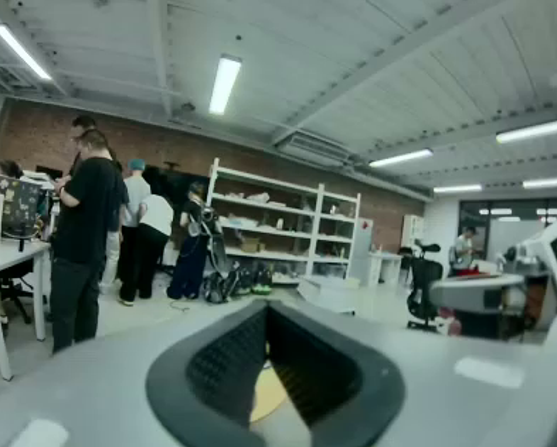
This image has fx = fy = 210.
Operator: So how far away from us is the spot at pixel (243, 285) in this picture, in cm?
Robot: About 315.3cm from the camera.
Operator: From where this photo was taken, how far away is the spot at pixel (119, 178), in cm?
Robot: Somewhere near 119.4cm.
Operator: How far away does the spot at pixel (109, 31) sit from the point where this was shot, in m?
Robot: The depth is 1.359m.
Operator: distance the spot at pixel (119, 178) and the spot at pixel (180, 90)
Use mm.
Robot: Close to 2300mm.
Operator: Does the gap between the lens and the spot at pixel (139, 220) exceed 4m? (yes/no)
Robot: No
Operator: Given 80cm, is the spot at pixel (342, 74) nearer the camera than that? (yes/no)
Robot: No
